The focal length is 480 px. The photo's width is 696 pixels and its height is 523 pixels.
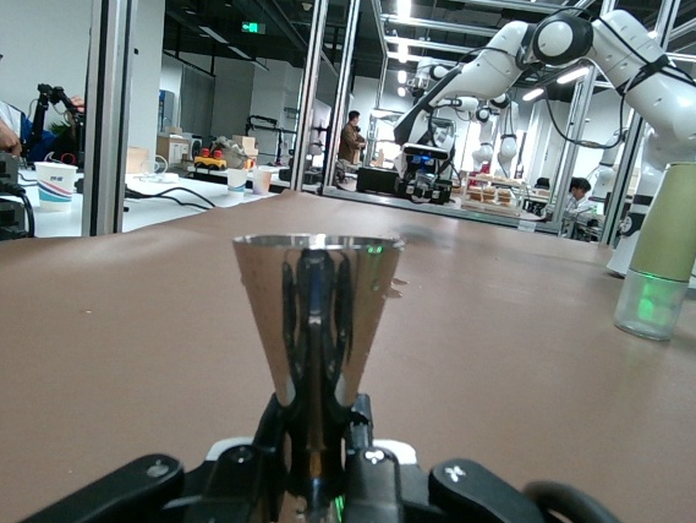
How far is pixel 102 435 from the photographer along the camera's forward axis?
10.67 inches

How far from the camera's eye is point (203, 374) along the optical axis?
357mm

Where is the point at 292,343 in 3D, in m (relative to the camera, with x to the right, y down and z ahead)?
(-0.012, 0.019, 0.108)

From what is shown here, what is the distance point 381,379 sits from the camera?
1.298 ft

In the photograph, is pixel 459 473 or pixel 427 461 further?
pixel 427 461

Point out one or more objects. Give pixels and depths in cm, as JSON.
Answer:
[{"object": "shiny cone-shaped metal cup", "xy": [318, 321], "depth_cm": 10.4}, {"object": "bottle", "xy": [663, 252], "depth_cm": 61.3}]

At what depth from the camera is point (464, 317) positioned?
0.597m

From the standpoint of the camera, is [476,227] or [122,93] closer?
[122,93]

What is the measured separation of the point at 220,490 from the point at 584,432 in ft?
1.110

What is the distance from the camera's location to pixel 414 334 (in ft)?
1.670

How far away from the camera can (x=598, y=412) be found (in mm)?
396

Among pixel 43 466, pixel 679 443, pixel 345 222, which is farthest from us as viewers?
pixel 345 222

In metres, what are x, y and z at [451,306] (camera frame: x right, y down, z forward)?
(0.140, 0.061, 0.638)

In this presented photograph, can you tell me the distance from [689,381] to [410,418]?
0.355 metres

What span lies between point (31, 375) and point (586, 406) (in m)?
0.429

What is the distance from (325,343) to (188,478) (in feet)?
0.165

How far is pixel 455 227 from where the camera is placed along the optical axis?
1.549 m

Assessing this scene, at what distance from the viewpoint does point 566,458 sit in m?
0.320
